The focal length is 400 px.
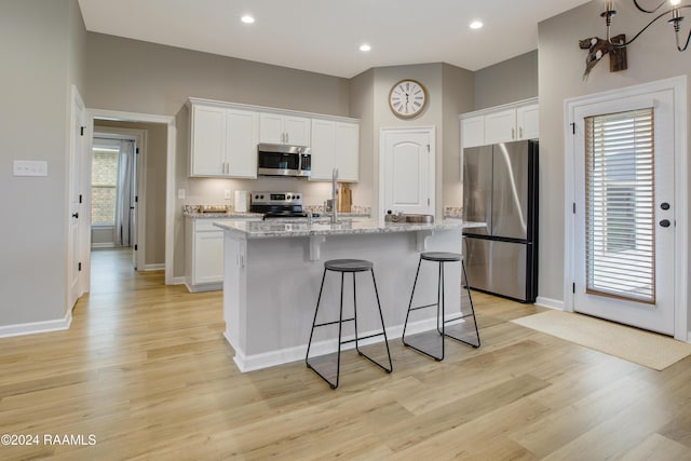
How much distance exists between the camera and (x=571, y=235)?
151 inches

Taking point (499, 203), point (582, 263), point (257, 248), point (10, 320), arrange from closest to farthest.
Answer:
point (257, 248) → point (10, 320) → point (582, 263) → point (499, 203)

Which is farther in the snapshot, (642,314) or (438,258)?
(642,314)

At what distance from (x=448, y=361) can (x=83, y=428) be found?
2.09 meters

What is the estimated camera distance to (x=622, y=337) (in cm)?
315

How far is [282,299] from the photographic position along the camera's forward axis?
2.62 meters

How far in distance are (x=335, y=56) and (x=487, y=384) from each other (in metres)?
4.35

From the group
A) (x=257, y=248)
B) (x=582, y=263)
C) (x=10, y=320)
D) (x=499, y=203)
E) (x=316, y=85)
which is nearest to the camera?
(x=257, y=248)

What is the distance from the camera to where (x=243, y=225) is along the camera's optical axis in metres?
2.73

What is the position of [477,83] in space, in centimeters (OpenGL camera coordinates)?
(188, 208, -564)

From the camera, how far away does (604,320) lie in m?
3.61

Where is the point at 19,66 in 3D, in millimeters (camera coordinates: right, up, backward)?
(-2490, 1255, -3039)

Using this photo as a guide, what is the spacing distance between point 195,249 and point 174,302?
69 centimetres

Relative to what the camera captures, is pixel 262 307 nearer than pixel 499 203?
Yes

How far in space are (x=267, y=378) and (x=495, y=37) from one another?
4354mm

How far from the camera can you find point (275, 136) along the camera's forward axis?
5.21 meters

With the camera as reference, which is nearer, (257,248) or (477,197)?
(257,248)

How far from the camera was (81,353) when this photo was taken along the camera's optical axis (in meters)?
2.75

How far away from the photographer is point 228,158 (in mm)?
4934

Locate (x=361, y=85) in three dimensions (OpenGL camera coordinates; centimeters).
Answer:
(23, 211, -579)

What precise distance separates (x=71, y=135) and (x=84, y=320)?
1.62m

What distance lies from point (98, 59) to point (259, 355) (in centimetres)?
409

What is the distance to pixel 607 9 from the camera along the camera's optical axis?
6.68ft
